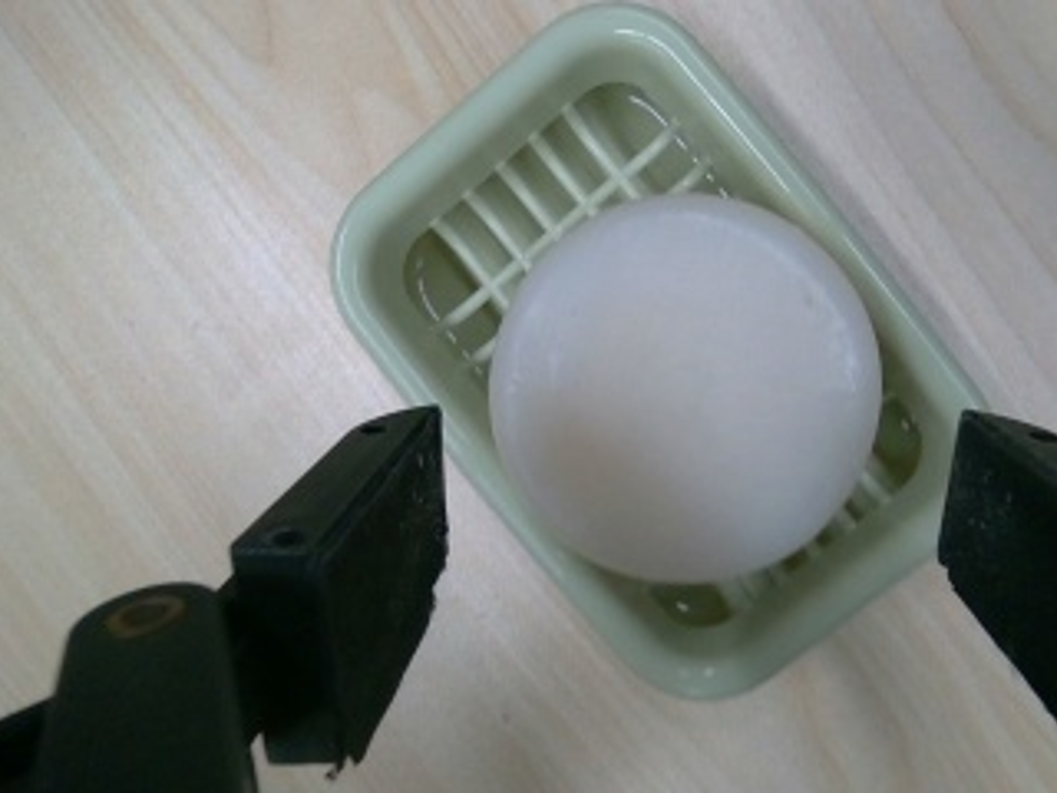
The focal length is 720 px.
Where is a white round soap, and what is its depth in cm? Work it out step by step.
Pixel: (685, 381)
Opposite edges: (490, 388), (880, 388)
Apparent size = 880 − 490 = 390 px
Physical size ≈ 6.3 cm
Distance = focal length × physical size ÷ apparent size = 720 × 6.3 ÷ 390 = 11.6 cm
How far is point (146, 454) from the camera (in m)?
0.177
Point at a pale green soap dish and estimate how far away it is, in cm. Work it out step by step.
Pixel: (606, 123)
Opposite edges: (461, 107), (862, 603)
Apparent size = √((862 − 461)² + (603 − 107)²) = 638 px
Physical size ≈ 12.0 cm
Distance = focal length × physical size ÷ apparent size = 720 × 12.0 ÷ 638 = 13.5 cm
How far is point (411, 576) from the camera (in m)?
0.085
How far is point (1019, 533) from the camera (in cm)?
8.2
